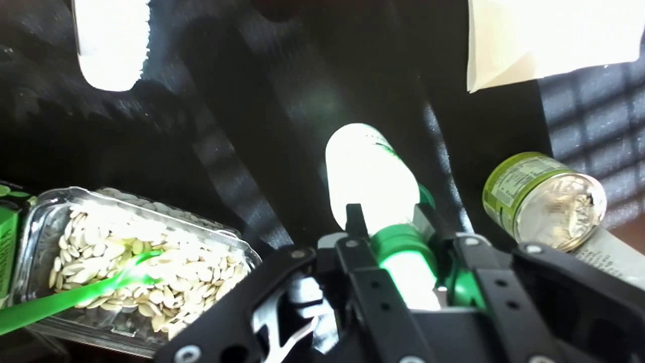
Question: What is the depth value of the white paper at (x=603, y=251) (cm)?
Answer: around 34.1cm

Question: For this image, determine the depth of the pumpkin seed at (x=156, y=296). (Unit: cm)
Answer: around 33.9cm

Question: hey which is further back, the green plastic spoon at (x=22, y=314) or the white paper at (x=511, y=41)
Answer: the white paper

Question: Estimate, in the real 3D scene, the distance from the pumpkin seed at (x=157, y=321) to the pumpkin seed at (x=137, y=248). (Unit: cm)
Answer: around 7.6cm

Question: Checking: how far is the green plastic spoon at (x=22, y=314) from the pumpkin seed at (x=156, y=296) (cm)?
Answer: around 9.6cm

